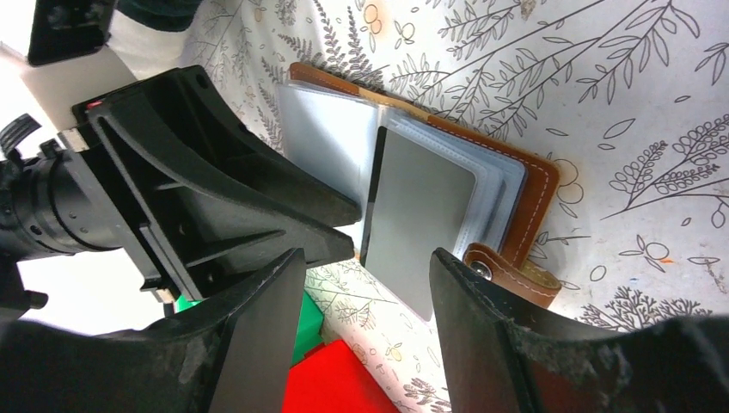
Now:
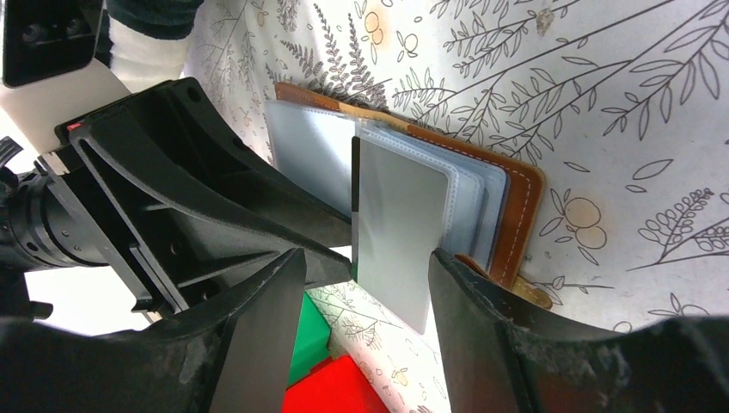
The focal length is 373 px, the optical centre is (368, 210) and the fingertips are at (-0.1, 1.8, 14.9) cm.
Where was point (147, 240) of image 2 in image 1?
[158, 219]
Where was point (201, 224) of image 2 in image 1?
[210, 205]
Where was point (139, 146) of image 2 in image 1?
[155, 124]
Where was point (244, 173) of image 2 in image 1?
[249, 156]
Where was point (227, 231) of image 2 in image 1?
[235, 210]
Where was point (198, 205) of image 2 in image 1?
[209, 184]
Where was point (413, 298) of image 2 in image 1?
[414, 275]
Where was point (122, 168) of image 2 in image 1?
[139, 146]
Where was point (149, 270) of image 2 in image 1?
[158, 250]
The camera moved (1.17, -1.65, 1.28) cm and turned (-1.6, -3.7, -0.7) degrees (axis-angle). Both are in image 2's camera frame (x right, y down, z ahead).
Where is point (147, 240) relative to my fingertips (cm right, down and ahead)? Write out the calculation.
Match in image 1: (158, 219)
Lens distortion: small
Without the rotation = (158, 219) rotated by (1.6, 3.7, 0.7) degrees = (189, 206)
Shift in x = 189 - 147 = 42 px
Pixels from centre = 189 - 368 = -179 px
Depth = (focal length × move right - pixels from centre × move ahead) / shift = (373 × 1.17 - (-179) × 1.28) / 42 = (436.41 - (-229.12)) / 42 = 665.53 / 42 = 15.8 cm
Right of the camera = (x - centre x) × depth / focal length = (147 - 368) × 15.8 / 373 = -9.4 cm
Down from the camera = (y - centre y) × depth / focal length = (240 - 210) × 15.8 / 373 = 1.3 cm
Offset = (right, down, depth) - fingertips = (-9.4, 1.3, 15.8) - (-0.1, 1.8, 14.9) = (-9.3, -0.5, 0.9) cm
Between the fingers? no
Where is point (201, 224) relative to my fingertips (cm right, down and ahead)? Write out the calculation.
Match in image 1: (210, 205)
Lens distortion: small
Without the rotation = (210, 205) rotated by (1.6, 3.7, 0.7) degrees = (238, 193)
Shift in x = 238 - 201 = 37 px
Pixels from centre = 238 - 368 = -130 px
Depth = (focal length × move right - pixels from centre × move ahead) / shift = (373 × 1.17 - (-130) × 1.28) / 37 = (436.41 - (-166.4)) / 37 = 602.81 / 37 = 16.3 cm
Right of the camera = (x - centre x) × depth / focal length = (201 - 368) × 16.3 / 373 = -7.3 cm
Down from the camera = (y - centre y) × depth / focal length = (224 - 210) × 16.3 / 373 = 0.6 cm
Offset = (right, down, depth) - fingertips = (-7.3, 0.6, 16.3) - (-0.1, 1.8, 14.9) = (-7.2, -1.2, 1.4) cm
Between the fingers? no
